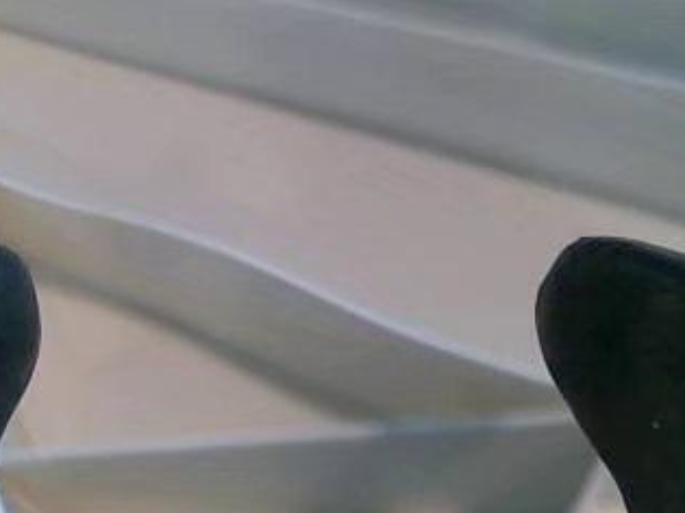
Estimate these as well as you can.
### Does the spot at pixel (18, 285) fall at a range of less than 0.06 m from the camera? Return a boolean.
False

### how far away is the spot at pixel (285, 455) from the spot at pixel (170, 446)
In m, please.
0.017 m.

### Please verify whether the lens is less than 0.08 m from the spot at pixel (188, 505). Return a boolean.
False

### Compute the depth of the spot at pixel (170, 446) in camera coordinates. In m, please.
0.129 m.

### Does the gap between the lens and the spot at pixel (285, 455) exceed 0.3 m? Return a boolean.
False

